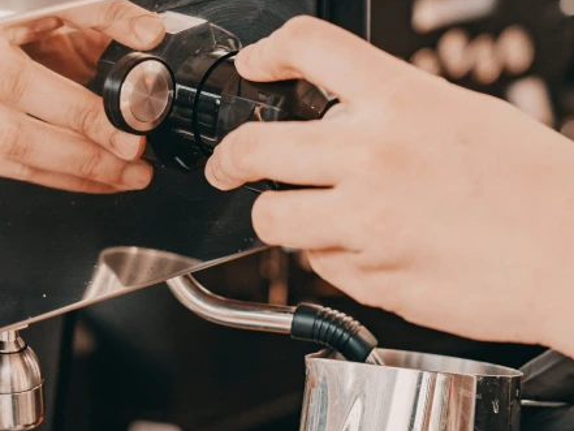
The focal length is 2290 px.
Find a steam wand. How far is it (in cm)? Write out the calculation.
Location: (281, 320)
Opposite edges: (167, 284), (375, 344)
Size in the image = √((375 - 167)² + (344 - 284)²) = 216 px
Actual size ≈ 7.6 cm
Depth = focal length × actual size / size in the image = 2290 × 7.6 / 216 = 80.6 cm
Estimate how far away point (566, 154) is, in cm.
73.6
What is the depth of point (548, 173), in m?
0.73
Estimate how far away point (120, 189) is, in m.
0.76
